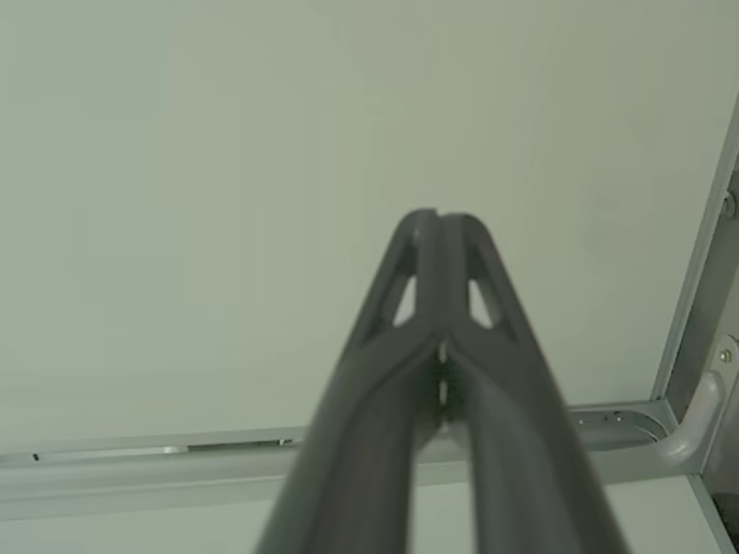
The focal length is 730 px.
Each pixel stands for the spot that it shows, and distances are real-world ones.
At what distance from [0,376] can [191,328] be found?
10.13 inches

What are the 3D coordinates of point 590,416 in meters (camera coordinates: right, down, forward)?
(0.301, 0.189, 1.012)

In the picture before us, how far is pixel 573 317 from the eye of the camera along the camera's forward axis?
92.2cm

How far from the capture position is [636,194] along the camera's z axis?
2.624 ft

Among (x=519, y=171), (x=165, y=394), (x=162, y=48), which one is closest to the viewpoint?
(x=162, y=48)

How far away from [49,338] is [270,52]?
0.458 meters

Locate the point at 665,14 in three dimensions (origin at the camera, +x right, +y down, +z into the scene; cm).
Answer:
(28.7, -25.3, 66.2)

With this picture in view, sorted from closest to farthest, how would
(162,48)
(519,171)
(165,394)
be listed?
(162,48), (519,171), (165,394)

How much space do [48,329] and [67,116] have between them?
292 mm

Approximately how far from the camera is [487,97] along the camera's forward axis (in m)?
0.719

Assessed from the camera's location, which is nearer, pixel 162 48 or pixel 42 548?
pixel 162 48

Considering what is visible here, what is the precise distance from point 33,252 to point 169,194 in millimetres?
170

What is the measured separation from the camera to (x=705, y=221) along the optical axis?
82.7 centimetres

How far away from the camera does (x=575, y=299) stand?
90.2 centimetres

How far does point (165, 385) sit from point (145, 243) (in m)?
0.223

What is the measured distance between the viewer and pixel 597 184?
0.791 metres

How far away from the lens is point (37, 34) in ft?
2.175

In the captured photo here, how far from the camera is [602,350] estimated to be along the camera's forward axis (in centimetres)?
96.3

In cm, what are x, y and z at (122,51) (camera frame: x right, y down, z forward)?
(-23.4, -21.3, 67.7)

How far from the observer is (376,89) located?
71.0cm

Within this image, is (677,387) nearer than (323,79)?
No

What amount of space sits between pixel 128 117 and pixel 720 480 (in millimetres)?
879
